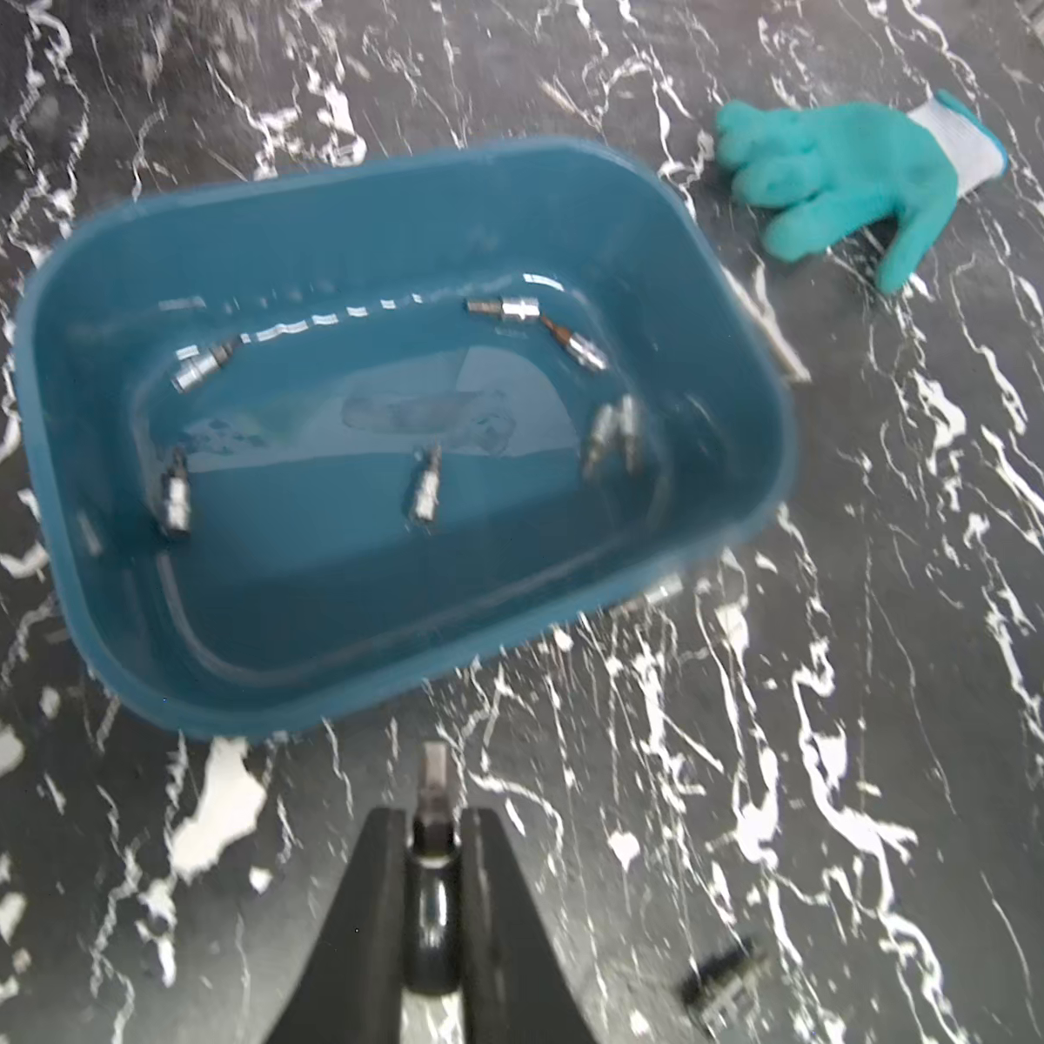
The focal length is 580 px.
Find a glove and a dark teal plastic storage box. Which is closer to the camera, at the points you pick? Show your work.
Glove: at (853, 164), depth ≈ 34.3 cm
Dark teal plastic storage box: at (250, 628), depth ≈ 21.4 cm
Compare the depths: 21.4 < 34.3
Closer: dark teal plastic storage box
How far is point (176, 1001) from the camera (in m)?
0.181
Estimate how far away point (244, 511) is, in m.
0.227
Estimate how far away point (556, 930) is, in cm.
20.7
